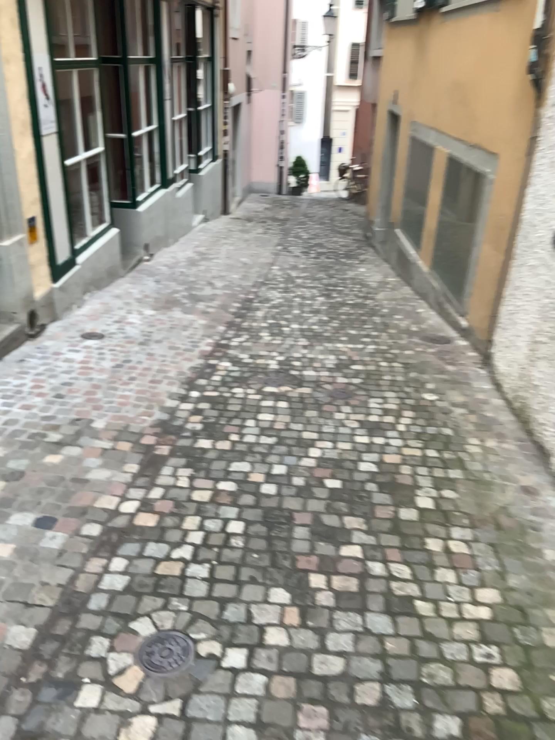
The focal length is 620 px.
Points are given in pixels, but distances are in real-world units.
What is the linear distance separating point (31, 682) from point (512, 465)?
8.00ft

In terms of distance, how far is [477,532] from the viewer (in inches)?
105

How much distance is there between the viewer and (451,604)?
7.34 ft

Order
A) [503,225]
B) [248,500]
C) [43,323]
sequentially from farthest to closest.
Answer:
[43,323] → [503,225] → [248,500]

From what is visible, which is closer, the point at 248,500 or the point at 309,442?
the point at 248,500

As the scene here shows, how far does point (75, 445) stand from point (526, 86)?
349cm

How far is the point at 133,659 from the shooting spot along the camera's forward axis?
1943 millimetres

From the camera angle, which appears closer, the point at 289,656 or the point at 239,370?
the point at 289,656

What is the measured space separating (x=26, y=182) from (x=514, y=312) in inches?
135

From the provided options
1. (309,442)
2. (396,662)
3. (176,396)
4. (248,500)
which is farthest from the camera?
(176,396)

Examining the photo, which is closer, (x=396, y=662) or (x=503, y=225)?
(x=396, y=662)

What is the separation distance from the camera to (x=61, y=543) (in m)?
2.44

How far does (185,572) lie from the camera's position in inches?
92.3

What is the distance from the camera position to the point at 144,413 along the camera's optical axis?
359 cm

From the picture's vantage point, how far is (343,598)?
225 centimetres

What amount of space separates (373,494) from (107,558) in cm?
123

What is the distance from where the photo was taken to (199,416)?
11.8ft

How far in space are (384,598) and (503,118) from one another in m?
3.37

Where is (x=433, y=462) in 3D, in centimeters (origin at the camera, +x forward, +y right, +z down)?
(323, 82, 52)

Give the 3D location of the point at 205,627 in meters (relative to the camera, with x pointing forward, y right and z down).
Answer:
(2.09, -0.24, 0.89)

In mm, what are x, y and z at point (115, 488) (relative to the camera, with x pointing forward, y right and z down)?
(2848, -739, 582)

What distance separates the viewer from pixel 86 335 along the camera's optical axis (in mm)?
4664

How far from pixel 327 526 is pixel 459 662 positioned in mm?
817
